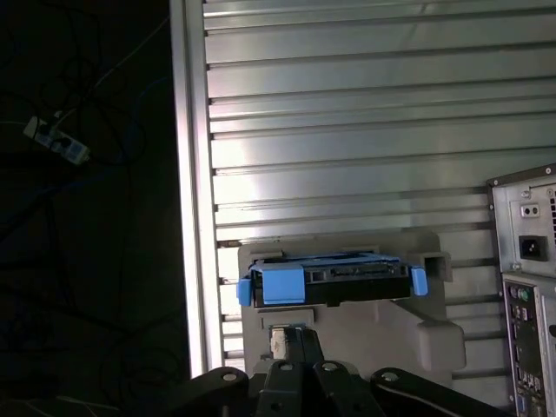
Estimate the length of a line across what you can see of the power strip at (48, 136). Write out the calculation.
Physical span ≈ 23.3 cm
Edges: (27, 124), (87, 159)
Apparent span = √((87 - 27)² + (159 - 124)²) = 69 px
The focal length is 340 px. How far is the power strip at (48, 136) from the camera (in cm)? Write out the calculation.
Distance = focal length · physical span / apparent span = 340 · 23.3 / 69 = 114.8 cm
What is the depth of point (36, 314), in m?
1.159
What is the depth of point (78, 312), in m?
1.158
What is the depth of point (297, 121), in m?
0.380
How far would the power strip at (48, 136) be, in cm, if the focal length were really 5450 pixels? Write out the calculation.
Distance = focal length · physical span / apparent span = 5450 · 23.3 / 69 = 1840.4 cm
